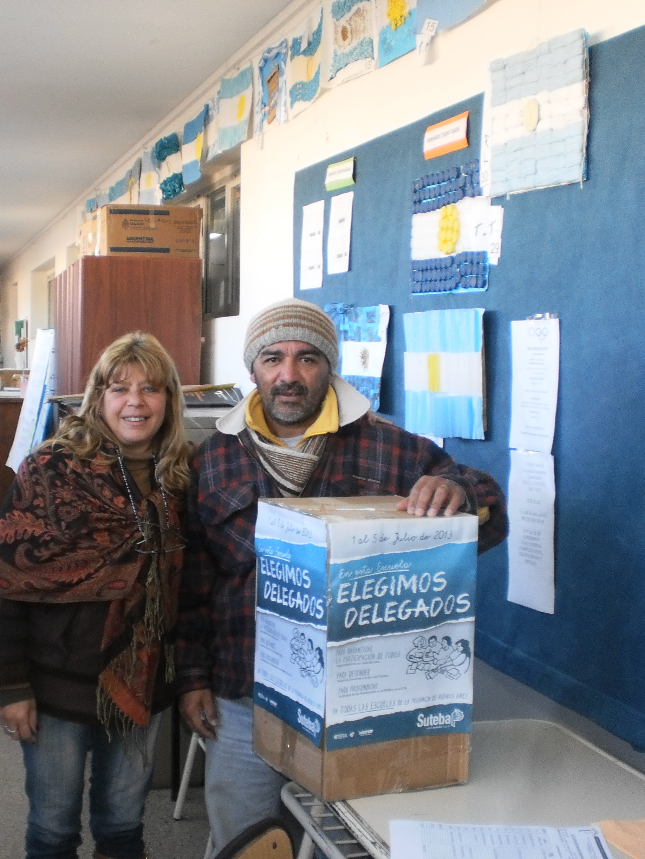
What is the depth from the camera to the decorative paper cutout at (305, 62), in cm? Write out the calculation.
Edge pixels: (323, 8), (290, 116)
Physical size across the view: about 40.3 cm
Size in the image = sqrt((323 - 290)^2 + (116 - 8)^2) = 113 px
Focal length: about 1190 px
Depth = focal length * physical size / size in the image = 1190 * 40.3 / 113 = 424.4 cm
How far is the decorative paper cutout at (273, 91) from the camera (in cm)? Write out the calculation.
Edge pixels: (283, 39), (255, 132)
Physical size across the view: about 38.5 cm
Size in the image = sqrt((283 - 255)^2 + (132 - 39)^2) = 97 px
Depth = focal length * physical size / size in the image = 1190 * 38.5 / 97 = 472.3 cm
